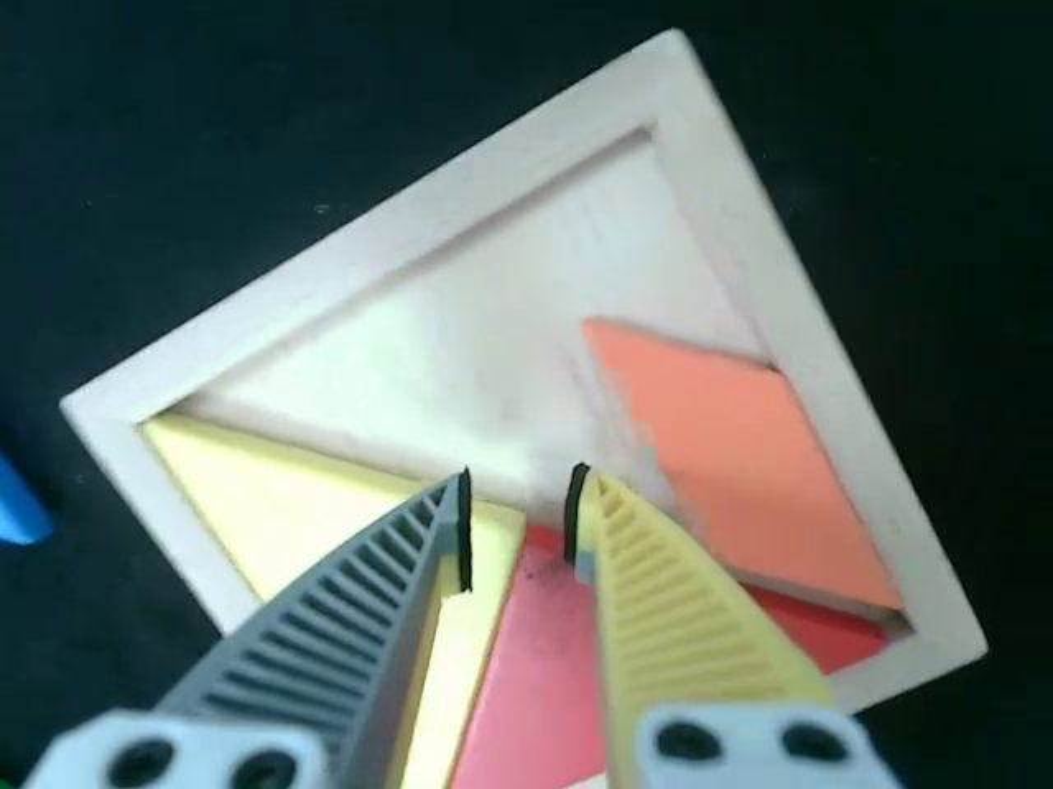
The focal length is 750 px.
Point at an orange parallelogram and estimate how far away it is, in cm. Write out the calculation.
Pixel: (726, 462)
Edge pixels: (682, 501), (810, 427)
Apparent size = √((810 - 682)² + (501 - 427)²) = 148 px
Physical size ≈ 2.5 cm
Depth = focal length · physical size / apparent size = 750 · 2.5 / 148 = 12.7 cm
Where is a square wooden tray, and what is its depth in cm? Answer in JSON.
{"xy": [805, 346], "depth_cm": 12.7}
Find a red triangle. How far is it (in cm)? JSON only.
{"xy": [527, 691], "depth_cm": 13.9}
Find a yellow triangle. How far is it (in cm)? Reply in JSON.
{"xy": [313, 508], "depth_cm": 13.5}
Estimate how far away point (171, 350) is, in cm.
13.4
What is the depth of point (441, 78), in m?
0.125
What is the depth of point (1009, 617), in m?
0.139
